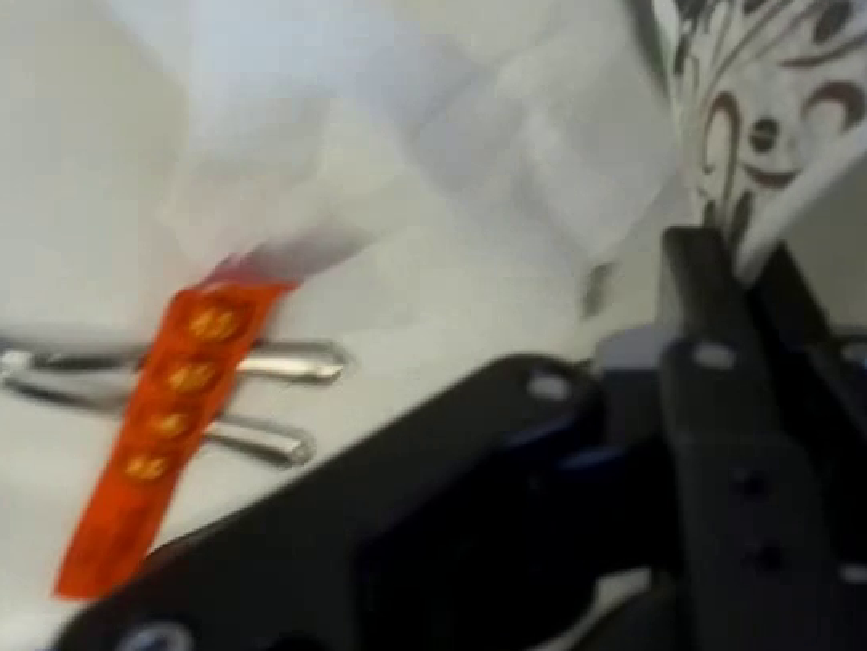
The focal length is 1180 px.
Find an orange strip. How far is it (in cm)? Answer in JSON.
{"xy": [215, 318], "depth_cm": 35.7}
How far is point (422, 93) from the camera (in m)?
0.32
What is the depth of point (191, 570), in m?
0.09
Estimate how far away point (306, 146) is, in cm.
32.8
